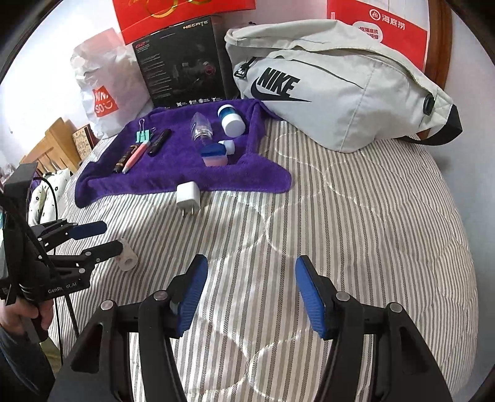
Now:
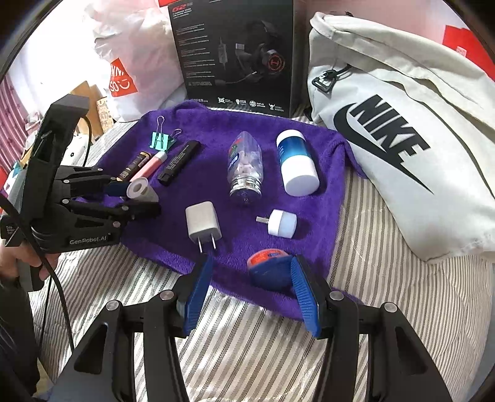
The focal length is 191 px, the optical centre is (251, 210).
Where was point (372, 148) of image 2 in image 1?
[273, 97]
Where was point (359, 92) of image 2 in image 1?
[260, 70]
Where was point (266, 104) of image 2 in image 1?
[209, 99]
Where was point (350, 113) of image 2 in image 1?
[257, 84]
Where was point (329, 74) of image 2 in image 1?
[243, 66]
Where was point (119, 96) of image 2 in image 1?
[104, 115]
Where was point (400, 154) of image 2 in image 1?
[286, 92]
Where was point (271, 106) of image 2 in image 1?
[213, 99]
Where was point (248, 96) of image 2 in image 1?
[197, 97]
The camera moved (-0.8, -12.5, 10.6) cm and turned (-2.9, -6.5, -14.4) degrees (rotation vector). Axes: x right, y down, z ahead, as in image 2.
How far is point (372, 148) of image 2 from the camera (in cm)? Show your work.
In image 1: (273, 97)
Lens distortion: too large to triangulate
Estimated depth ≈ 16.4 cm
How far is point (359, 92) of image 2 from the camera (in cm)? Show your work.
In image 1: (260, 70)
Lens distortion: too large to triangulate
Estimated depth ≈ 15.7 cm
